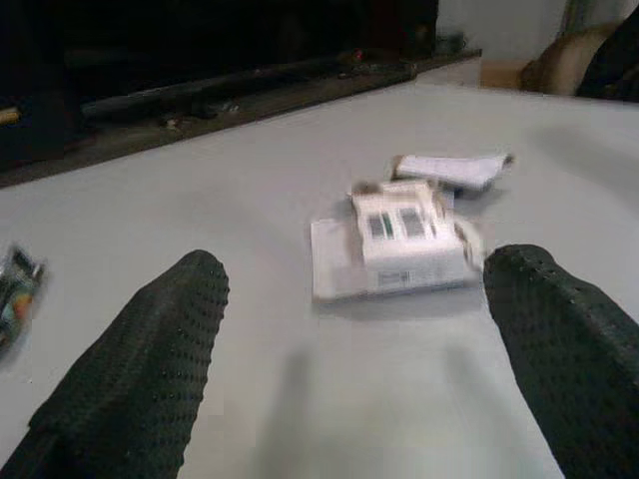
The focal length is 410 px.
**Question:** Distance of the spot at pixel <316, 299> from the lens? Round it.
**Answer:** 23 centimeters

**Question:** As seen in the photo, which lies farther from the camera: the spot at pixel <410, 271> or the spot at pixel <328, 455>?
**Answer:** The spot at pixel <410, 271>

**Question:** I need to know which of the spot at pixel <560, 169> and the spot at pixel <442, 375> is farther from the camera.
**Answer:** The spot at pixel <560, 169>

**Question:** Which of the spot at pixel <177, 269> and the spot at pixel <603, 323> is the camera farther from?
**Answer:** The spot at pixel <177, 269>

